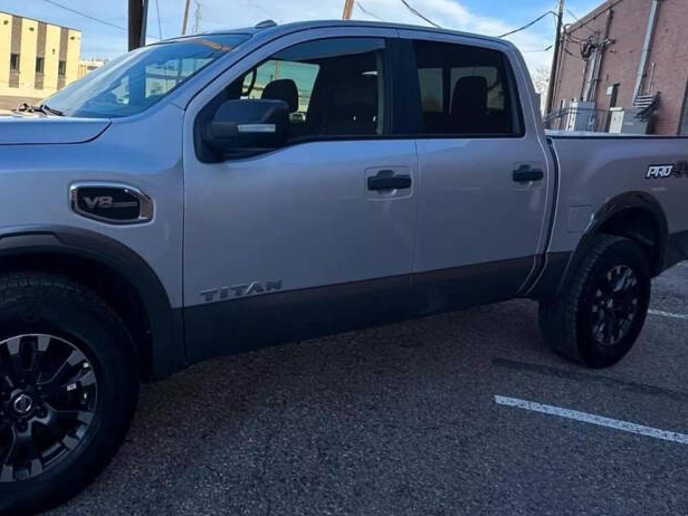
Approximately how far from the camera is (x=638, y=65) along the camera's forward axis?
2610 cm

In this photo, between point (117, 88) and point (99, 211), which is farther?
point (117, 88)

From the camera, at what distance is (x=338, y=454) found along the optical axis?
10.5 feet

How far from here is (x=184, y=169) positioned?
8.39ft

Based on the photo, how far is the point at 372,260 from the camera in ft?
10.8

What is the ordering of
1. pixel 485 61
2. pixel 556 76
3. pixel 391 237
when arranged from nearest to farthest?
pixel 391 237 → pixel 485 61 → pixel 556 76

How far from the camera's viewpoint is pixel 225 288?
2782 mm

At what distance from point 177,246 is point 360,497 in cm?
128

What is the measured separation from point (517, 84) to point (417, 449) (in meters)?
2.21

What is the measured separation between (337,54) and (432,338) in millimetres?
2354

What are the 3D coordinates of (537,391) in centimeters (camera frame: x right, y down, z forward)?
(106, 74, 421)

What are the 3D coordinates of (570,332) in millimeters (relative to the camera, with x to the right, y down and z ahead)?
(1325, 419, 4469)

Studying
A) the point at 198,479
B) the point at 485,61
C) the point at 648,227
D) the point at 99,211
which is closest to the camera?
the point at 99,211

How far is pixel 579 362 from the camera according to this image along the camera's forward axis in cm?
461

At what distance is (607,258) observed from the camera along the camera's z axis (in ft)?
14.9

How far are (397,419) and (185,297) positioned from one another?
1459mm

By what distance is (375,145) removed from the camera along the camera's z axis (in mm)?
3255

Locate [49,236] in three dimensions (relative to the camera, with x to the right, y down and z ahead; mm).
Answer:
(-1063, -73, 2204)

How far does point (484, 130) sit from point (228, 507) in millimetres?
2427

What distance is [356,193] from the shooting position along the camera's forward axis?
10.3 feet

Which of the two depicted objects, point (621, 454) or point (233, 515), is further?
point (621, 454)

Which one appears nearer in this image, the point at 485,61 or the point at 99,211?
the point at 99,211

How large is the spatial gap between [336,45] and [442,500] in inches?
83.2
